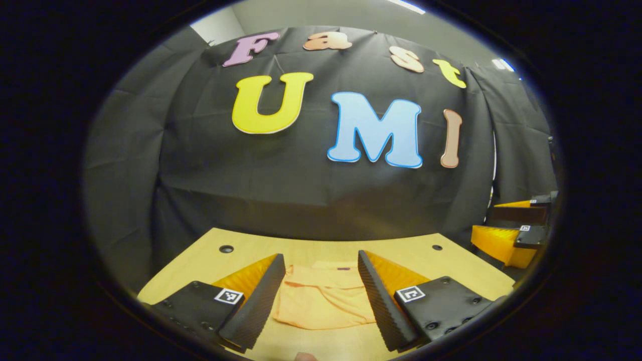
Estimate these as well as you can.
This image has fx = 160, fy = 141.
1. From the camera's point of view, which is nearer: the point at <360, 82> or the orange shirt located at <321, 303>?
the orange shirt located at <321, 303>
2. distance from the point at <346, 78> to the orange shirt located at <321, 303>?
0.884 m
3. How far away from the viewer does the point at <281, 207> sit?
0.595 m
